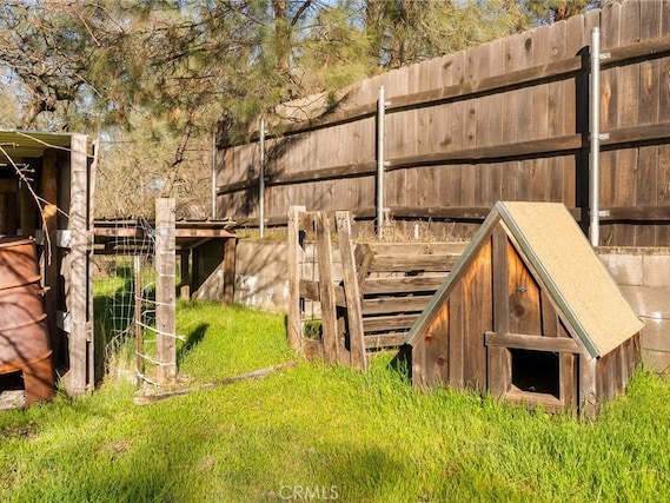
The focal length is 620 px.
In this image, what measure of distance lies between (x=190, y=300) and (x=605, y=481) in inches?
360

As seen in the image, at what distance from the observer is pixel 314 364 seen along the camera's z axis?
628 centimetres

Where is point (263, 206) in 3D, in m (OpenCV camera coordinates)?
(-1.31, -0.82, 11.30)

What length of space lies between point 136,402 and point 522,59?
209 inches

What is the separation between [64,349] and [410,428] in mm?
3939

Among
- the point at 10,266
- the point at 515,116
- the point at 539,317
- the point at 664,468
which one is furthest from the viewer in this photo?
the point at 515,116

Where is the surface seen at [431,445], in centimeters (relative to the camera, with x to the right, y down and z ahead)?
(62, 126, 398)

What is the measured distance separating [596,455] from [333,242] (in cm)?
550

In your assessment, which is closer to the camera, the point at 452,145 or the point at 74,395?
the point at 74,395

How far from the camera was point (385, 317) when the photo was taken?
6.50m

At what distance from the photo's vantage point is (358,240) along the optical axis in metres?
8.21

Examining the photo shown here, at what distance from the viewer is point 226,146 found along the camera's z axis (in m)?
12.8

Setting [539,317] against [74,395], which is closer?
[539,317]

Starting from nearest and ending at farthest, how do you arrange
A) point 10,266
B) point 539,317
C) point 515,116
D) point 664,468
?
point 664,468 < point 539,317 < point 10,266 < point 515,116

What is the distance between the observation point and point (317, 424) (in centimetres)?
454

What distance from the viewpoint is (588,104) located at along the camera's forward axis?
20.0ft

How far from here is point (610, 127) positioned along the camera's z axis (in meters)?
5.92

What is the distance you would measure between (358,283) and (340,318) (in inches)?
18.1

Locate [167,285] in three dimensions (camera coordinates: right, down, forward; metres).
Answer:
(-1.57, 0.32, 5.84)

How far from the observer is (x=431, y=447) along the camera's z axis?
3.96 metres

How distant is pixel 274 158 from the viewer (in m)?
11.2

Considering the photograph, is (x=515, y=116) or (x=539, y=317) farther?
(x=515, y=116)

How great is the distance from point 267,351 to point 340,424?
2433 mm
